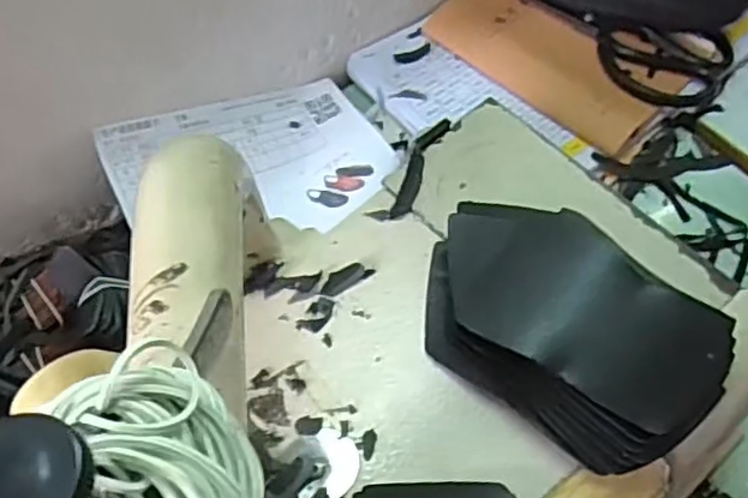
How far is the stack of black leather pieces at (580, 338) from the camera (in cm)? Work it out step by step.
Edges: (448, 220), (716, 406)
True size: about 15.8 cm
Apparent size = sqrt((716 - 448)^2 + (406 - 220)^2) = 326 px
Focal length: about 720 px
Distance from the camera = focal length * true size / apparent size = 720 * 15.8 / 326 = 34.9 cm
